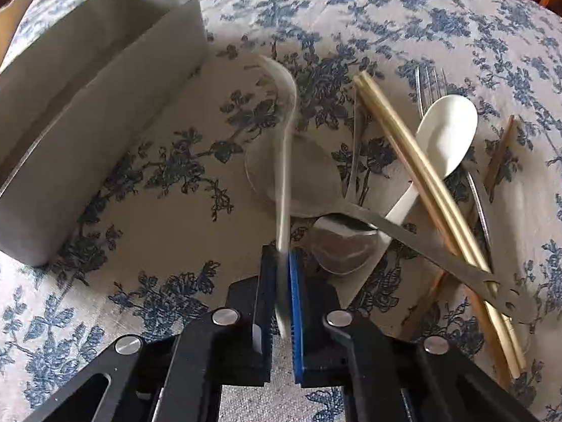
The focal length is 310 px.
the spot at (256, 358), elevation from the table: 2.1 inches
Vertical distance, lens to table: 5.2 inches
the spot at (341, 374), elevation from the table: 2.1 inches
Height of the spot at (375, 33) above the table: 0.0 inches
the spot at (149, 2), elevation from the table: 1.5 inches
